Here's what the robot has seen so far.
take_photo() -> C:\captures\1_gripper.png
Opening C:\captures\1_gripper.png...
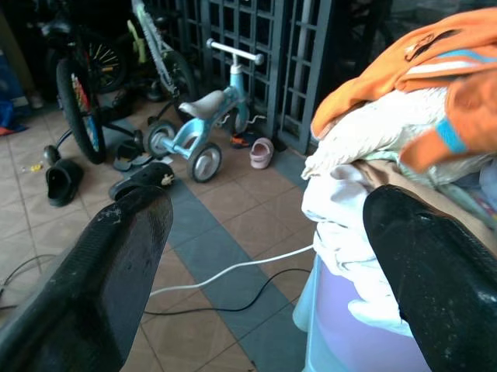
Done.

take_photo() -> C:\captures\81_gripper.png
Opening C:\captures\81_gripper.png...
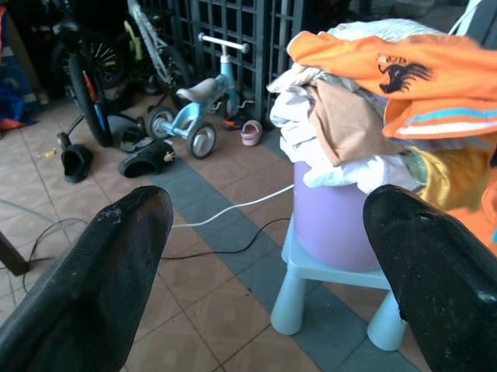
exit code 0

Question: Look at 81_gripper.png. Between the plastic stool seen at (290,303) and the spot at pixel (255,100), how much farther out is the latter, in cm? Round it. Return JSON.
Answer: {"answer_cm": 77}

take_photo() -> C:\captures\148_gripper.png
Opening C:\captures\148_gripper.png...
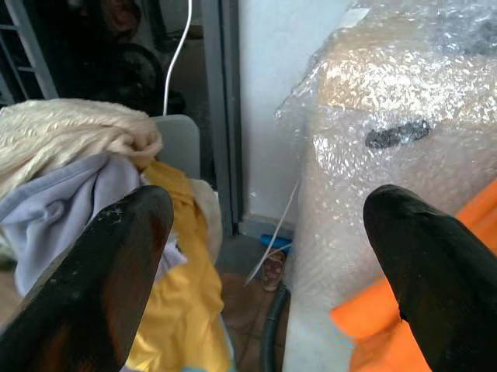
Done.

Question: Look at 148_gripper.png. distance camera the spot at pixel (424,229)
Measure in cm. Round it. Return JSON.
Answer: {"answer_cm": 7}

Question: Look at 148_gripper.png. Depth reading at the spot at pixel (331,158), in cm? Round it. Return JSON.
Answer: {"answer_cm": 32}

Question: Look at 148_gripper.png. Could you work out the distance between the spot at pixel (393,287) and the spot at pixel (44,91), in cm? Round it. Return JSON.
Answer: {"answer_cm": 126}

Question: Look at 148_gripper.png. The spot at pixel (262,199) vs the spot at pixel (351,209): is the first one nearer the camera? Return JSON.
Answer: {"answer": false}

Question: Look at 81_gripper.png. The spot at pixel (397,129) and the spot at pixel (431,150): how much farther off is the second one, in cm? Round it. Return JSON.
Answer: {"answer_cm": 6}

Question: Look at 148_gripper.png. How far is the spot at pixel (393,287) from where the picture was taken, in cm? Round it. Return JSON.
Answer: {"answer_cm": 9}

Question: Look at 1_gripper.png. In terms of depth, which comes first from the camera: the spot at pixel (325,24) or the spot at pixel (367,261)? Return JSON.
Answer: {"answer": "spot at pixel (367,261)"}

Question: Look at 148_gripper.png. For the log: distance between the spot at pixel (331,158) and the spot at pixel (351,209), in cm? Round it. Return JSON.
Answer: {"answer_cm": 6}

